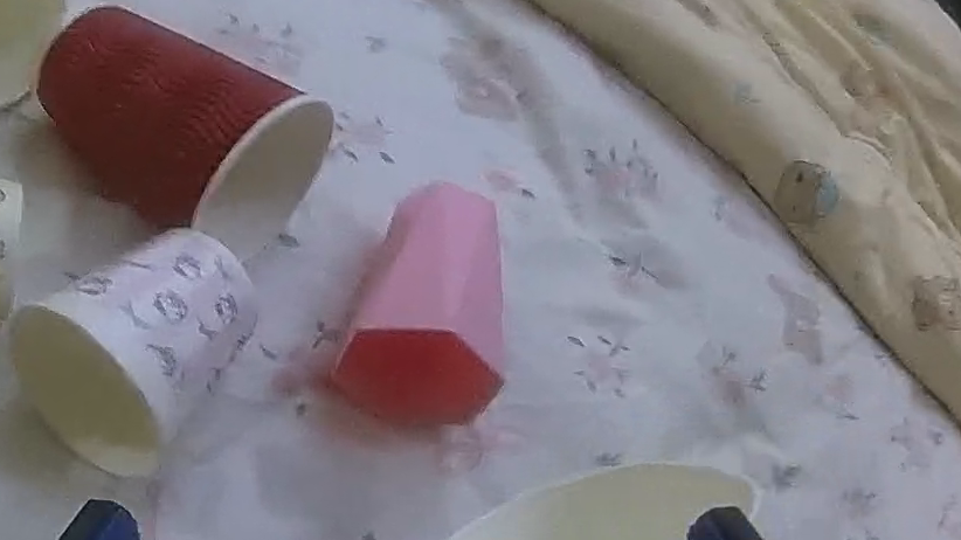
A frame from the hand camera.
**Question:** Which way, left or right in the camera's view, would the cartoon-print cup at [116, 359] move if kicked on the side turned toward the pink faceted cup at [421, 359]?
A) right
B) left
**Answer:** B

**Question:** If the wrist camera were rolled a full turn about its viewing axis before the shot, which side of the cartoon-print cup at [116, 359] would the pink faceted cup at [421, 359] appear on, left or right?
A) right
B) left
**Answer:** A

